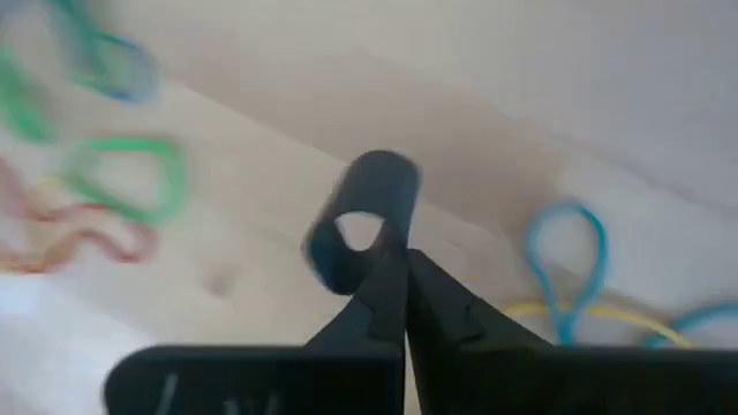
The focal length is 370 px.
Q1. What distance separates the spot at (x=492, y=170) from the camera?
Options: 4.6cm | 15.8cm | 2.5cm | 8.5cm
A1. 15.8cm

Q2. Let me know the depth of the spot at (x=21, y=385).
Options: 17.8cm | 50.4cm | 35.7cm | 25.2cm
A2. 25.2cm

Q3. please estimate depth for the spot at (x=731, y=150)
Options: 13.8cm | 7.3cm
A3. 13.8cm

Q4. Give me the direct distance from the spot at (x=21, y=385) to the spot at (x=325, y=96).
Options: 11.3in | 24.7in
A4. 11.3in

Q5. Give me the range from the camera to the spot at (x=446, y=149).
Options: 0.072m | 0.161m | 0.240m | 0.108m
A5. 0.161m

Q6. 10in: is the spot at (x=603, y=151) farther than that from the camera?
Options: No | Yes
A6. No

